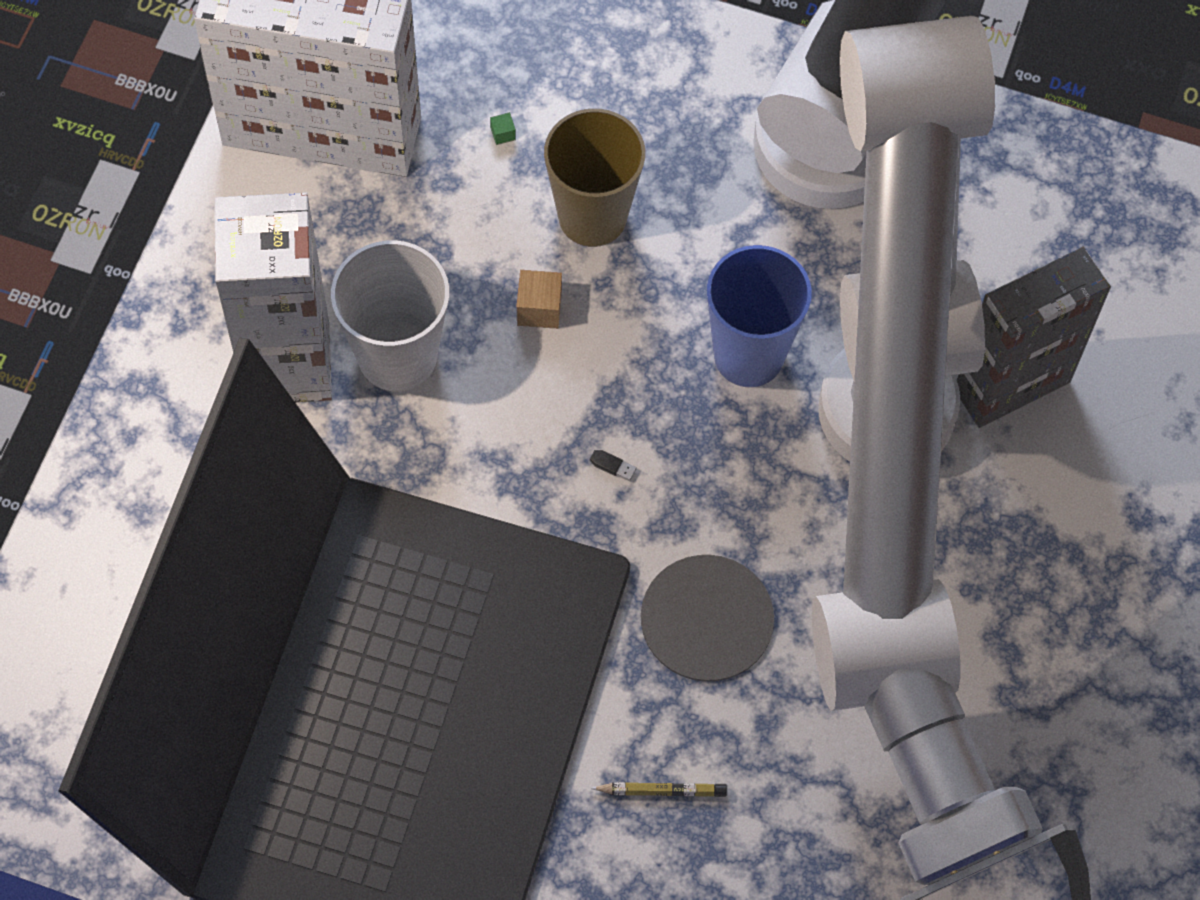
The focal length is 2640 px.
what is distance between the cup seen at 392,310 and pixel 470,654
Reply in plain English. Looks like 1.0 ft.
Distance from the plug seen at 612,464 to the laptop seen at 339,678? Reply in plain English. That's roughly 0.9 ft.
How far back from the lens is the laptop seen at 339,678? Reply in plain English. Roughly 6.6 ft from the viewpoint.
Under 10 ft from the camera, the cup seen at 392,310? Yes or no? Yes.
